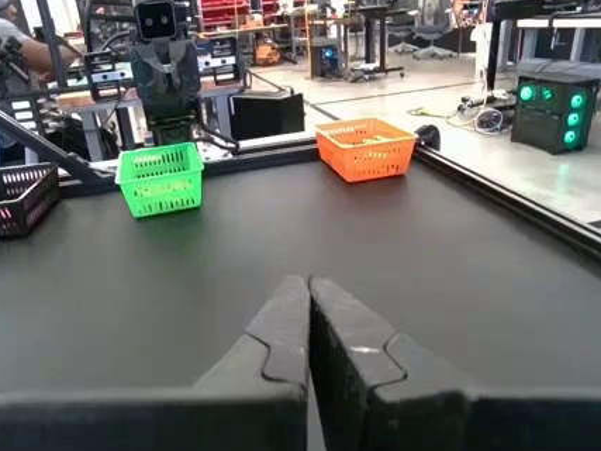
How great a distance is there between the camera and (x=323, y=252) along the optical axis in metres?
0.476

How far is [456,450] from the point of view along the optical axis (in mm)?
40

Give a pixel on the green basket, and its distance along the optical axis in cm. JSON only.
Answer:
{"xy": [162, 179], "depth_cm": 56.8}

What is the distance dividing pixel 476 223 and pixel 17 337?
465 millimetres

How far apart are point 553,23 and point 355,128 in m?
3.094

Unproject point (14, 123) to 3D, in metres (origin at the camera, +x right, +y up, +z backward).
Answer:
(-0.413, 0.148, -0.626)

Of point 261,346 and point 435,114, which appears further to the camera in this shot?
point 435,114

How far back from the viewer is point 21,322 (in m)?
0.394

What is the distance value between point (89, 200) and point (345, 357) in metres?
0.687

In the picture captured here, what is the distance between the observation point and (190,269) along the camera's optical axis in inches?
18.21

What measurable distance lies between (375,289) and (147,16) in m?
0.397

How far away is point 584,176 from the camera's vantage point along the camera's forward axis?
8.737 ft

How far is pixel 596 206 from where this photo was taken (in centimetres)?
230.4

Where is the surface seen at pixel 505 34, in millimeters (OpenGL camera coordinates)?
(1687, 1574, -3889)

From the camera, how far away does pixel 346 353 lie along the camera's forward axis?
71mm

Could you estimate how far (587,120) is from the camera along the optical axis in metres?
3.002

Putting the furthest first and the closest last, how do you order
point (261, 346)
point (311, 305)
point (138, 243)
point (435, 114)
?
point (435, 114)
point (138, 243)
point (311, 305)
point (261, 346)

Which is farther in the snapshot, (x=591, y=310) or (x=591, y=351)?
(x=591, y=310)
